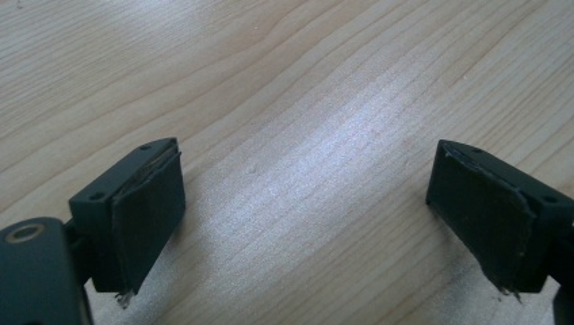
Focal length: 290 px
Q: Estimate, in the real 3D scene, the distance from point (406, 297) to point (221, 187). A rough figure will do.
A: 7 centimetres
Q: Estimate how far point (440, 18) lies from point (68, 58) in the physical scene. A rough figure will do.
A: 17 centimetres
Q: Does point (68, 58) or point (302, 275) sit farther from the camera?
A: Point (68, 58)
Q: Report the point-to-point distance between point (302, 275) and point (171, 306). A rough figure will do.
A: 4 centimetres
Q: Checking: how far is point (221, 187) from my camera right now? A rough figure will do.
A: 11 centimetres
